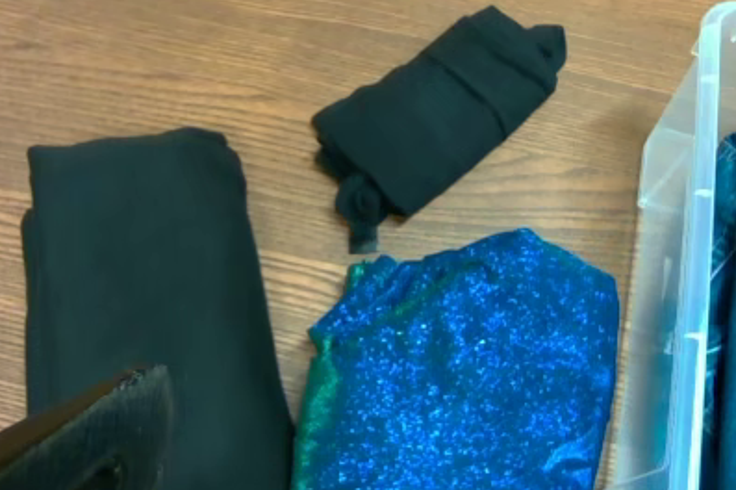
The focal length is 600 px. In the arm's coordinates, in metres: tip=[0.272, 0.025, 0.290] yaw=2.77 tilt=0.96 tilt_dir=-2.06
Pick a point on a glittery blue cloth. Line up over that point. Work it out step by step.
Glittery blue cloth: at (460, 386)
Going straight down, the gripper lands at: (379, 470)
Offset right in the image ≈ 0.041 m
Offset up in the image ≈ 0.042 m
Image right, in the arm's axes = (cos(yaw), sin(yaw)) = (cos(2.77), sin(2.77)) = (-0.932, 0.363)
Image up, in the arm's axes = (-sin(yaw), cos(yaw)) = (-0.363, -0.932)
Move = offset right × image right + offset up × image up = 0.041 × (-0.932, 0.363) + 0.042 × (-0.363, -0.932) = (-0.053, -0.024) m
Goal = tip + move = (0.272, 0.025) + (-0.053, -0.024) = (0.219, 0.001) m
Length of the move = √((-0.053)² + (-0.024)²) = 0.058 m
Lined up already (within 0.02 m)? 0.058 ≥ 0.02, so no
